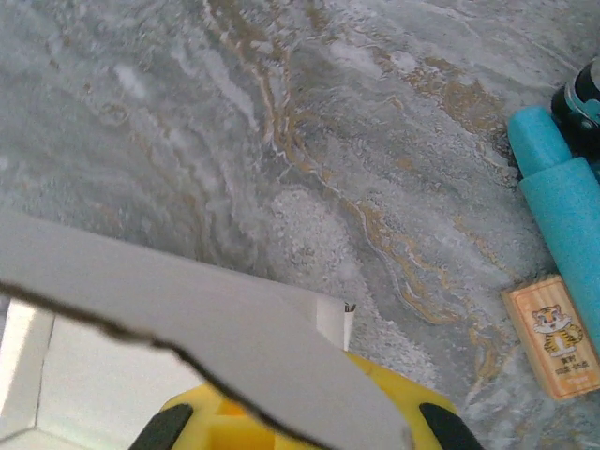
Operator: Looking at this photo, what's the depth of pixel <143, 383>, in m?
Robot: Its depth is about 0.235 m.
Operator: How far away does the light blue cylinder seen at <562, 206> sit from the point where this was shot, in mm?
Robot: Roughly 185 mm from the viewpoint.
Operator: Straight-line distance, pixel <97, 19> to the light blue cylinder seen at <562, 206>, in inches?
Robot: Approximately 12.8 in.
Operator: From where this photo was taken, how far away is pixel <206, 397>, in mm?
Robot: It's roughly 67 mm from the lens.
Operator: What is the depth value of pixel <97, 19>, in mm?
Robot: 266 mm.
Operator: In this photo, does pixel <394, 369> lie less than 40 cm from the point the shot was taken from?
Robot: Yep
